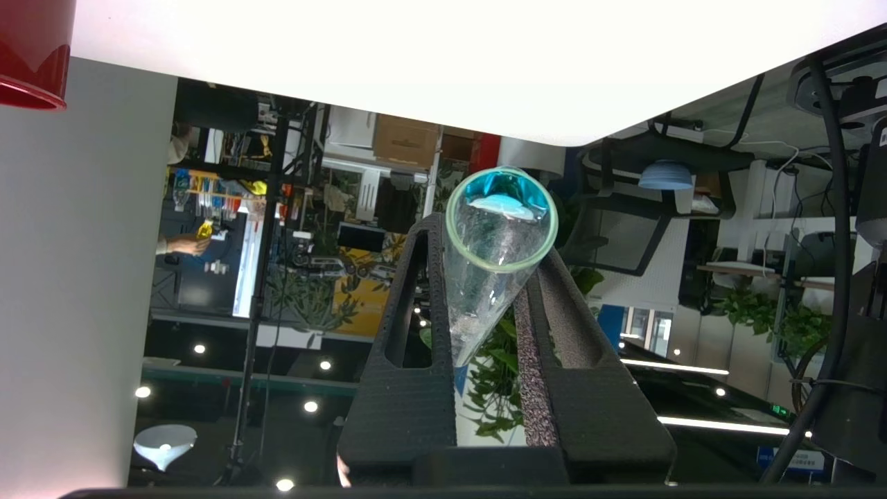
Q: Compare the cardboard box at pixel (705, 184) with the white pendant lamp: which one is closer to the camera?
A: the cardboard box
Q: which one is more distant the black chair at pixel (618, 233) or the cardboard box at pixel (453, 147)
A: the cardboard box
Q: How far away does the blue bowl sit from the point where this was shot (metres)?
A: about 1.814 m
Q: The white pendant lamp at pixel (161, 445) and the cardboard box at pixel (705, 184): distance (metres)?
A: about 3.312 m
